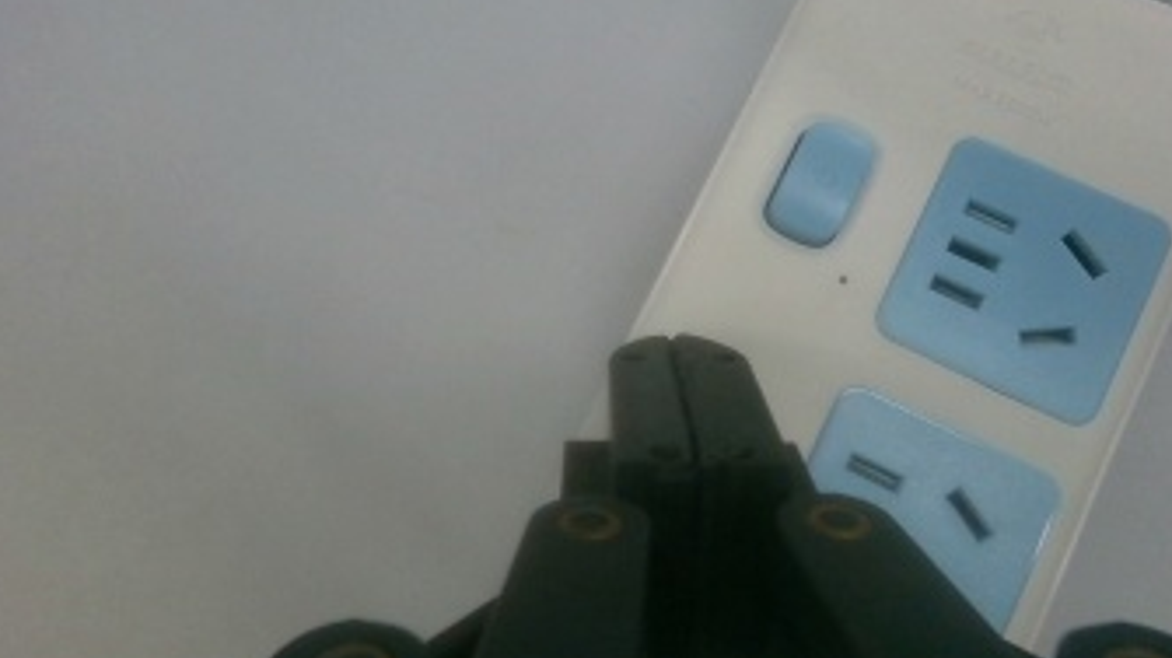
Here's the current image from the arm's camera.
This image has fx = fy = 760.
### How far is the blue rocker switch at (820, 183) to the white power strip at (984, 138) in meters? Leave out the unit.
0.026

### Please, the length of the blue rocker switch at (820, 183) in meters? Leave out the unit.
0.019

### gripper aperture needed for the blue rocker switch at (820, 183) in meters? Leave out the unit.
0.012

